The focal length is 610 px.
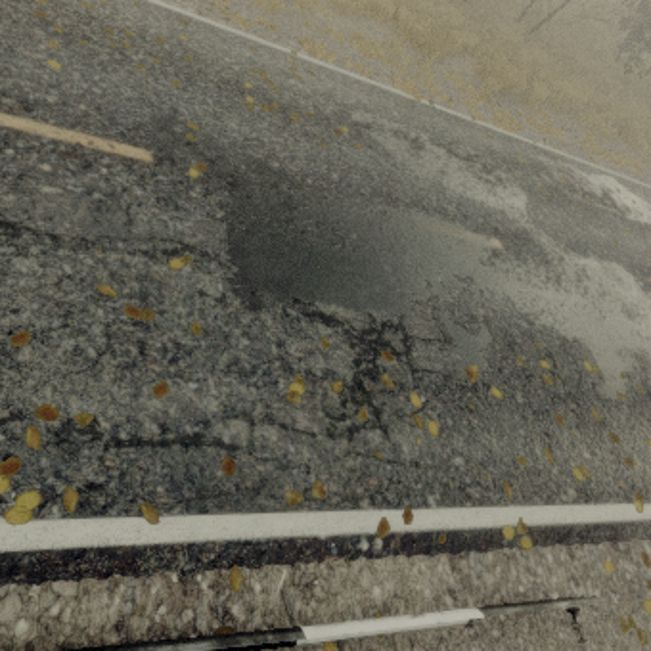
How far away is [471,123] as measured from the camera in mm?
11154

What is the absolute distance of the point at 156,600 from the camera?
160 inches

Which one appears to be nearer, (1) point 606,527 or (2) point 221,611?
(2) point 221,611

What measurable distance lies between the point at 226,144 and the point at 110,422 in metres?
3.70

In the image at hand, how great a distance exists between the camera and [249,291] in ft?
18.7

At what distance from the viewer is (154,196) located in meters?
5.75

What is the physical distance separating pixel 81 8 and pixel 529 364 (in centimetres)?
691

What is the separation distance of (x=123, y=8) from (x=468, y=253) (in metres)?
5.58

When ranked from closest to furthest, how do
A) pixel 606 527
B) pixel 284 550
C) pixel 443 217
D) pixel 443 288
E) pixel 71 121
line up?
pixel 284 550 < pixel 71 121 < pixel 606 527 < pixel 443 288 < pixel 443 217

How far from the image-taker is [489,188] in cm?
957

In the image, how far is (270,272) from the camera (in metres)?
5.97

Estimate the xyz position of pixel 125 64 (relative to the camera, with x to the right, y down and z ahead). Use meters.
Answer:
(-2.35, -3.07, 6.77)

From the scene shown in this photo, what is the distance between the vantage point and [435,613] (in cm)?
497

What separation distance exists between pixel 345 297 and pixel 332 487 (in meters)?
2.02

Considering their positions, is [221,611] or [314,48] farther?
[314,48]

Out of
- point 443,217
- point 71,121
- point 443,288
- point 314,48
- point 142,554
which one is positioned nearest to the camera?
point 142,554

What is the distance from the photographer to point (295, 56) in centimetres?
927

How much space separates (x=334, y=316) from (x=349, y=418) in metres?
1.07

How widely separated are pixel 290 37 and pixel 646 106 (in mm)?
13672

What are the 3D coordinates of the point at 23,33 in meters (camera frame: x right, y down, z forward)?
(-3.27, -3.17, 6.19)

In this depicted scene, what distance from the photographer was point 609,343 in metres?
8.51

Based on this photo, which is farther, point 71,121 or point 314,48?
point 314,48

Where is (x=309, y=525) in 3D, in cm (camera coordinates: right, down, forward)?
(-13, 146, 479)
